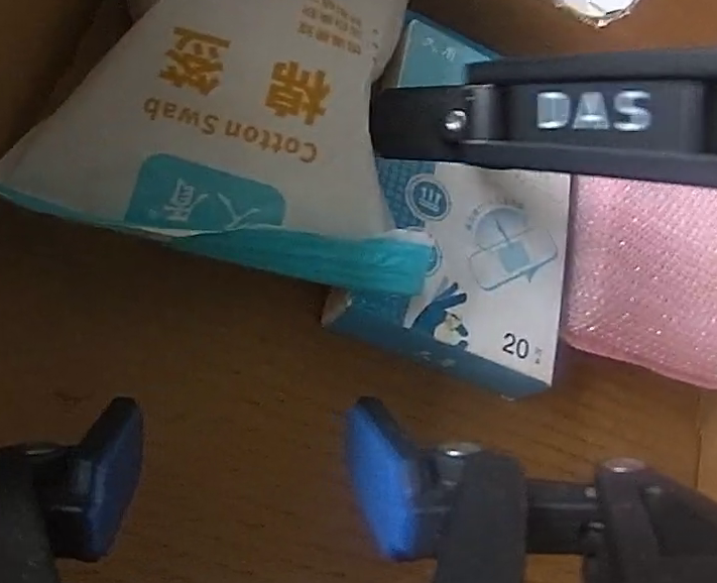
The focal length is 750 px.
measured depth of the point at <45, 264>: 19.9 cm.
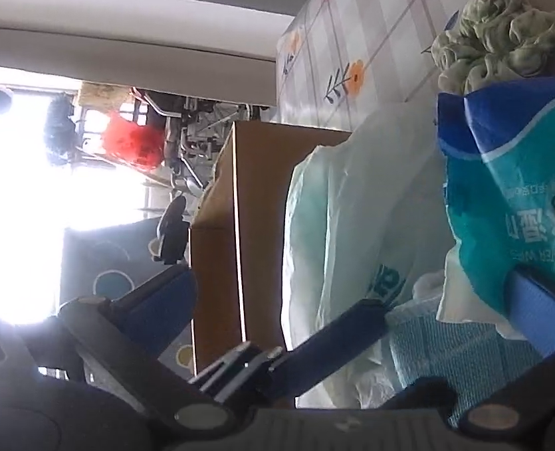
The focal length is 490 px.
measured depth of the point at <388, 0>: 39.3 cm.
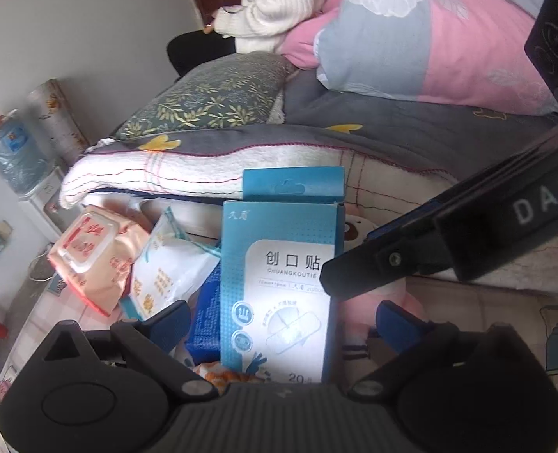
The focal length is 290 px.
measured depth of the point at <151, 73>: 187.4 cm.
